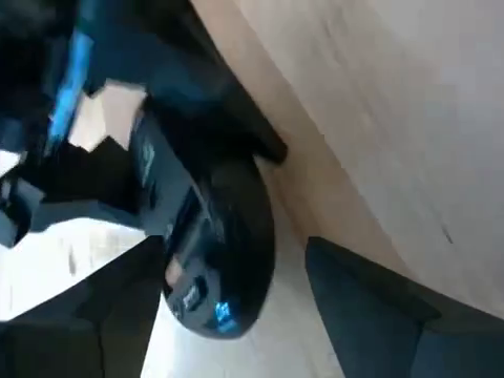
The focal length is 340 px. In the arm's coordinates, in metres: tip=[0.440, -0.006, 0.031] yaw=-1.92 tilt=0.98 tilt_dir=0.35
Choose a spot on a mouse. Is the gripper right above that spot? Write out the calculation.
Mouse: at (212, 252)
Going straight down, the gripper lands at: (240, 251)
Error right in the image ≈ 0.004 m
Error up in the image ≈ -0.003 m
Image right, in the arm's axes = (cos(yaw), sin(yaw)) = (cos(-1.92), sin(-1.92)) = (-0.342, -0.940)
Image up, in the arm's axes = (-sin(yaw), cos(yaw)) = (0.940, -0.342)
Move = error right * image right + error up * image up = 0.004 * (-0.342, -0.940) + (-0.003) * (0.940, -0.342) = (-0.004, -0.003) m
Goal = tip + move = (0.440, -0.006) + (-0.004, -0.003) = (0.436, -0.009) m
Distance to move = sqrt((-0.004)^2 + (-0.003)^2) = 0.005 m
Lined up (within 0.02 m)? 0.005 < 0.02, so yes
